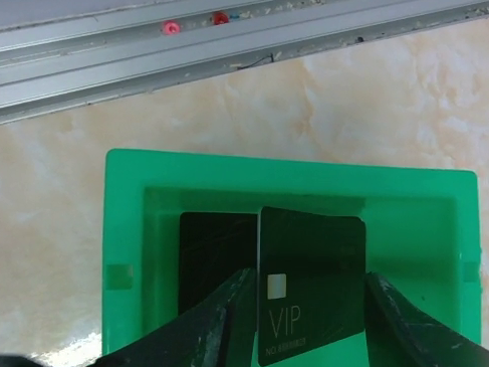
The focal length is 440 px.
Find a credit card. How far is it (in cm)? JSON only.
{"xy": [311, 289], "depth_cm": 15.0}
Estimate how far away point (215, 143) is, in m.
0.20
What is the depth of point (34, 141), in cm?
18.1
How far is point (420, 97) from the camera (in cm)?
23.8
